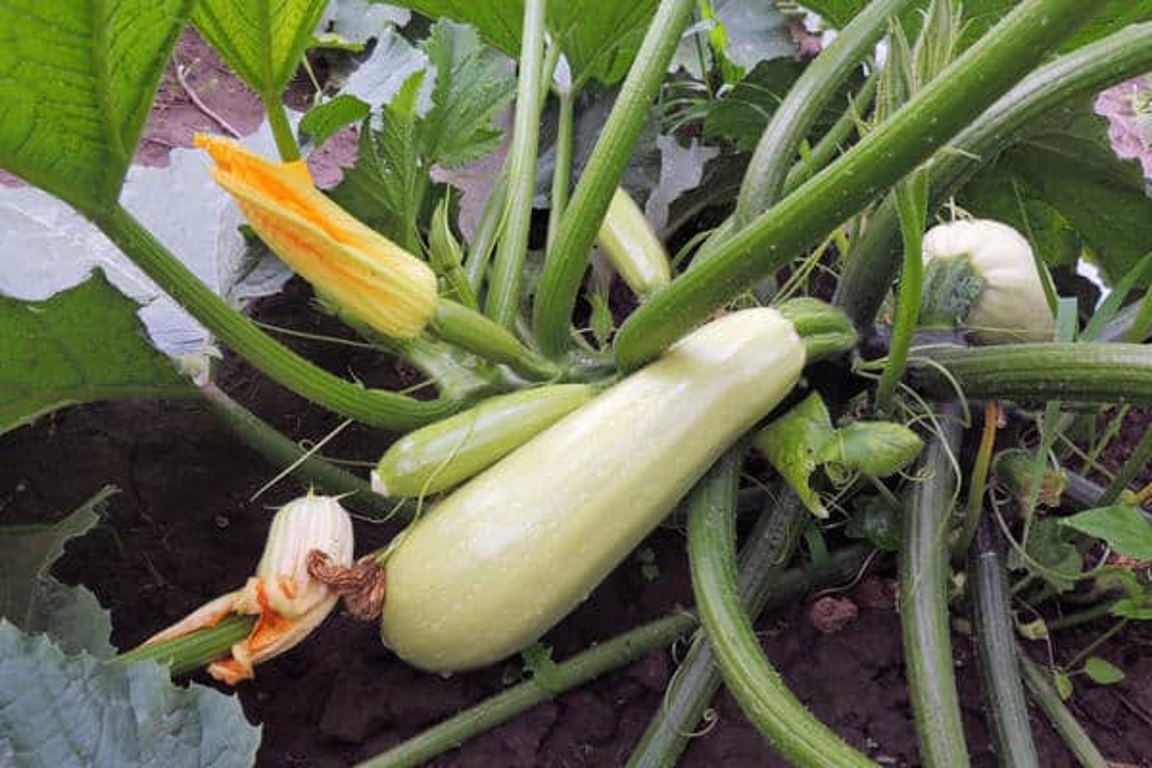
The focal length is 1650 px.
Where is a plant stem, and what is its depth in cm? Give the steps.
Position in the image: (265, 344)
Opposite edges: (96, 225), (408, 429)
Size in pixels = √((408 − 96)² + (429 − 225)²) = 373 px
Actual size ≈ 14.4 cm
Depth = focal length × actual size / size in pixels = 1650 × 14.4 / 373 = 63.7 cm
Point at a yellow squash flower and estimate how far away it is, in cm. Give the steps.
Position in the image: (325, 240)
Opposite edges: (196, 135), (427, 321)
Size in pixels = √((427 − 196)² + (321 − 135)²) = 297 px
Actual size ≈ 11.2 cm
Depth = focal length × actual size / size in pixels = 1650 × 11.2 / 297 = 62.2 cm
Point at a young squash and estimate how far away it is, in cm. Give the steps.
Position in the image: (578, 498)
Opposite edges: (394, 648), (790, 325)
Size in pixels = √((790 − 394)² + (648 − 325)²) = 511 px
Actual size ≈ 21.0 cm
Depth = focal length × actual size / size in pixels = 1650 × 21.0 / 511 = 67.8 cm
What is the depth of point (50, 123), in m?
0.58
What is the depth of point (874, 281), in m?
0.73
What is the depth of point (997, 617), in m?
0.72
